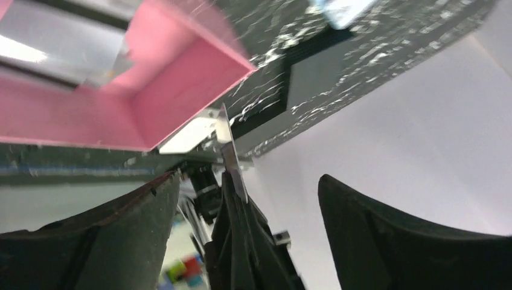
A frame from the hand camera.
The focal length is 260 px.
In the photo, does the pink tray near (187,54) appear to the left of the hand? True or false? true
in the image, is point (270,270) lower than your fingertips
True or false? true
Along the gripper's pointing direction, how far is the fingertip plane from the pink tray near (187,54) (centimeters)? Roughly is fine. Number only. 16
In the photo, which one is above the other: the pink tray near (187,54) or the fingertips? the pink tray near (187,54)
